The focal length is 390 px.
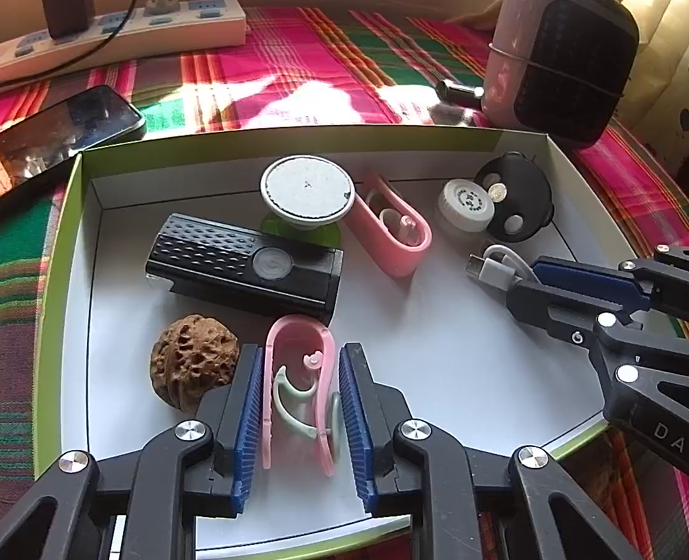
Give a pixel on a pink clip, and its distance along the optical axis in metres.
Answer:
[300, 339], 0.122 metres

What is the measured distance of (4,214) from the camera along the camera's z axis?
0.136 meters

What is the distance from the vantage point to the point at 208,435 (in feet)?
0.248

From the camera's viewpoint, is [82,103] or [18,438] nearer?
[18,438]

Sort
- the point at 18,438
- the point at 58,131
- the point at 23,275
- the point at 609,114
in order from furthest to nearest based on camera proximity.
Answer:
the point at 609,114, the point at 58,131, the point at 23,275, the point at 18,438

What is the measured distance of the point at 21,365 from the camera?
0.347 ft

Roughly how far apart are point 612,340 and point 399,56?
300mm

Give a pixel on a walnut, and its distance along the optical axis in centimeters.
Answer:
(193,371), 10.0 centimeters

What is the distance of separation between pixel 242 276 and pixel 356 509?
83 millimetres

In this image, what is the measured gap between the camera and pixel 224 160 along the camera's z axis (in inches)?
5.84

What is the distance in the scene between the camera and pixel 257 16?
1.046ft

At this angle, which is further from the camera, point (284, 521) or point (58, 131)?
point (58, 131)

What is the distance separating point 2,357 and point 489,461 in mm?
165

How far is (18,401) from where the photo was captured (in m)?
0.099

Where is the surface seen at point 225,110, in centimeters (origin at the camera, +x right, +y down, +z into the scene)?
(-6.8, -9.9, 20.5)

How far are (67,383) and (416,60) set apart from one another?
1.154 ft

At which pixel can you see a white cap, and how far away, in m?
[467, 207], 0.166 m

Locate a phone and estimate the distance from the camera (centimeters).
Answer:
(16, 163), 14.5 centimeters

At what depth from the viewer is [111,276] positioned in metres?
0.132

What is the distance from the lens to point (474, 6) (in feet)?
1.390

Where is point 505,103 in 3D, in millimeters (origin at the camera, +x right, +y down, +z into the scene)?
(113, -117, 230)

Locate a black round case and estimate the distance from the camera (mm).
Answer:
(521, 201), 172 mm
